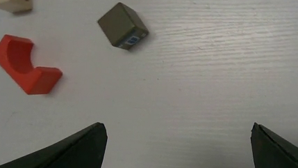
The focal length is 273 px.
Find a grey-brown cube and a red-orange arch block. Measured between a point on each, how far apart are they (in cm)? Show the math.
Grey-brown cube: at (123, 26), depth ≈ 23.8 cm
Red-orange arch block: at (25, 66), depth ≈ 28.9 cm
Gap across the image ≈ 12.1 cm
Depth gap = 28.9 − 23.8 = 5.1 cm
Distance = √(gap across the image² + depth gap²) = √(12.1² + 5.1²) = 13.1 cm
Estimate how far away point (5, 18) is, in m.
0.304
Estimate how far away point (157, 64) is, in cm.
26.2
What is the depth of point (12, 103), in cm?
30.7
